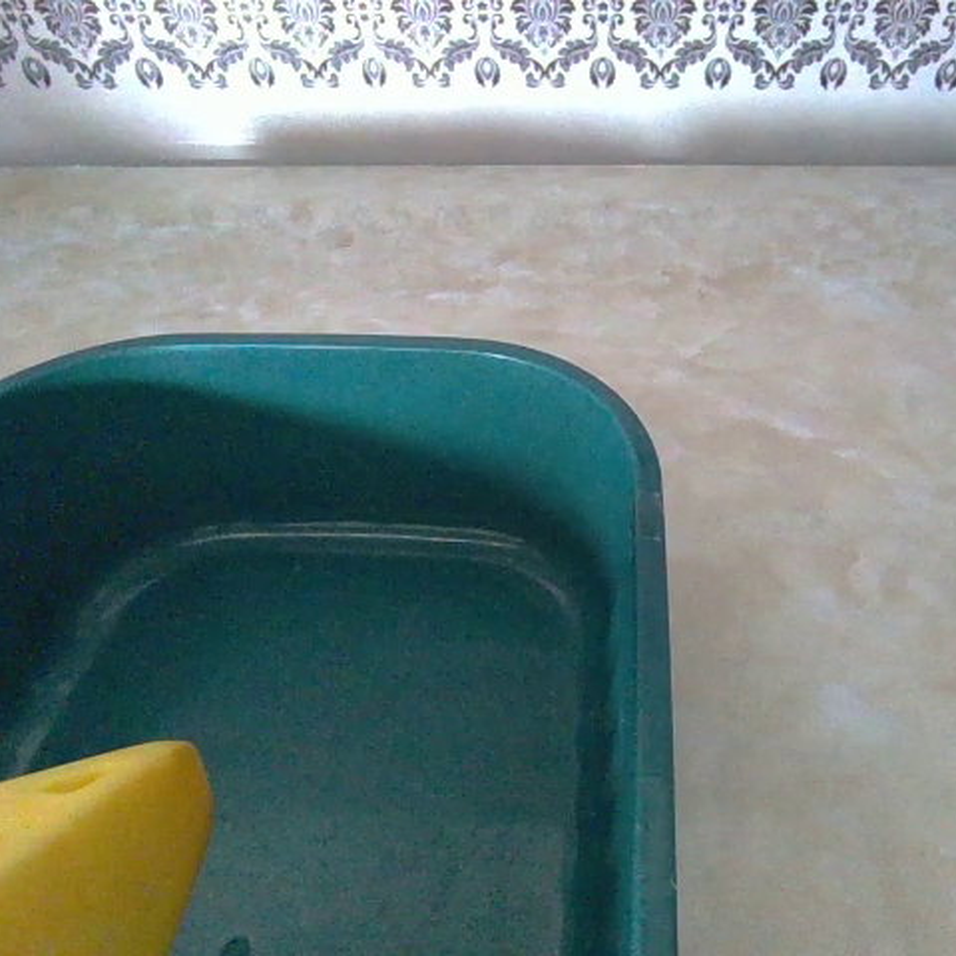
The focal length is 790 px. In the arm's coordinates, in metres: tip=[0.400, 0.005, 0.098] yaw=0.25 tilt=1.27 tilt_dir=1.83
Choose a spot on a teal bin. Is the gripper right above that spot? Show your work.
Teal bin: pixel (357, 566)
Going straight down, the gripper lands at: (597, 852)
Error right in the image: about -0.068 m
Error up in the image: about 0.102 m
Image right, in the arm's axes = (cos(yaw), sin(yaw)) = (cos(0.25), sin(0.25)) = (0.969, 0.247)
Image up, in the arm's axes = (-sin(yaw), cos(yaw)) = (-0.247, 0.969)
Move = error right * image right + error up * image up = -0.068 * (0.969, 0.247) + 0.102 * (-0.247, 0.969) = (-0.091, 0.082) m
Target = tip + move = (0.400, 0.005) + (-0.091, 0.082) = (0.309, 0.087) m
Distance to move = sqrt((-0.091)^2 + 0.082^2) = 0.122 m
Lined up (within 0.02 m)? 0.122 >= 0.02, so no
